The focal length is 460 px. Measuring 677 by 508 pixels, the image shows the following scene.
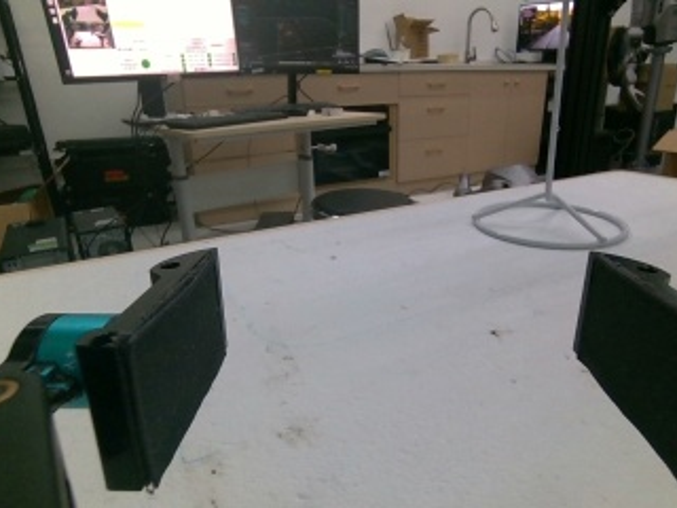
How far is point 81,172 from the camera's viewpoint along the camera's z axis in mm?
2334

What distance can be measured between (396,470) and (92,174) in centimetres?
256.3

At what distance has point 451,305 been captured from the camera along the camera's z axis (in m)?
0.292

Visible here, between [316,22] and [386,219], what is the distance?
1666mm

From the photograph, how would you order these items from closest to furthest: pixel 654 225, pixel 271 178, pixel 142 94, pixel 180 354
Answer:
pixel 180 354 < pixel 654 225 < pixel 142 94 < pixel 271 178

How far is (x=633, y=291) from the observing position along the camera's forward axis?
0.264 ft

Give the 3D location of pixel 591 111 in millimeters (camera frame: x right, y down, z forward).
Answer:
(1248, -705, 2207)

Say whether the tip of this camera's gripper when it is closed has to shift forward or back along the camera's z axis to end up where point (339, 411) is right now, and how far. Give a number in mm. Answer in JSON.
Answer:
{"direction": "forward", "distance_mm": 91}

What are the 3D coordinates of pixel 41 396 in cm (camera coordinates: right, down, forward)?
(-3.6, 1.8, 5.7)

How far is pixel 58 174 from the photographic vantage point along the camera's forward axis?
232.1 cm

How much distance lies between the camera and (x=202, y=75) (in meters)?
1.676

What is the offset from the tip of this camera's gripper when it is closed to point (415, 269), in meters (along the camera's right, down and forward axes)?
(0.045, 0.005, 0.235)

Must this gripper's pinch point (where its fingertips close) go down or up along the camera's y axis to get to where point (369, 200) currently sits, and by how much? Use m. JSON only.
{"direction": "up", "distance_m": 0.172}

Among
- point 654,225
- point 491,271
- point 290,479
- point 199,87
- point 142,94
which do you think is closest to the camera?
point 290,479

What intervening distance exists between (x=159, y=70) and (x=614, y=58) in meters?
2.306

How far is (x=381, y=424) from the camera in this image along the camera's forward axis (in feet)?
0.639

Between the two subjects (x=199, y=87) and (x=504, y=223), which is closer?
(x=504, y=223)

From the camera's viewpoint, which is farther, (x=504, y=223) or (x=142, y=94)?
(x=142, y=94)

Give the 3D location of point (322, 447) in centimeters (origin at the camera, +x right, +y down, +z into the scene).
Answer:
(-0.6, 7.8, 18.4)

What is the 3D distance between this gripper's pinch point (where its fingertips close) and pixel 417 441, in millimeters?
100

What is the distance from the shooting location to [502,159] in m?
3.038

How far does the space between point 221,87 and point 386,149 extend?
978mm

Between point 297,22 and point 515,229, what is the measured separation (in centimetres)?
170.7

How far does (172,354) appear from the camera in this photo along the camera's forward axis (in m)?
0.076

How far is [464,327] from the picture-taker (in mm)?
265

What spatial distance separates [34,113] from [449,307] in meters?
2.195

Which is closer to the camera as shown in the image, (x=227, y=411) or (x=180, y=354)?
(x=180, y=354)
